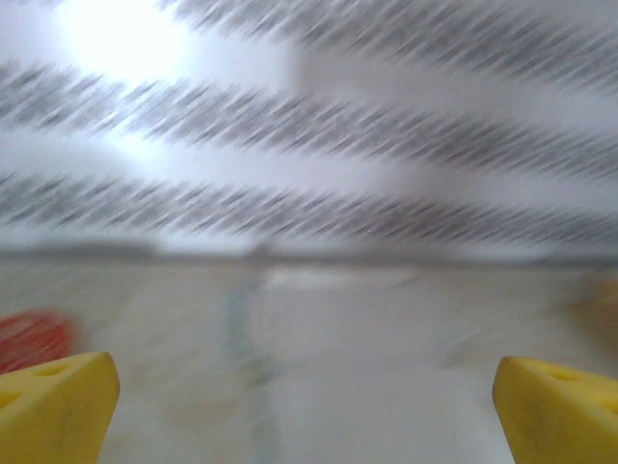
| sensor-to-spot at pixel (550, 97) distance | 549 mm |
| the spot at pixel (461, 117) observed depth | 541 mm |
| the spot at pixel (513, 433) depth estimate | 87 mm |
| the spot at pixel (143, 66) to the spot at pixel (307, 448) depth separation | 103 mm |
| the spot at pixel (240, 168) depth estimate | 521 mm |
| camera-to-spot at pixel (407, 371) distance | 428 mm |
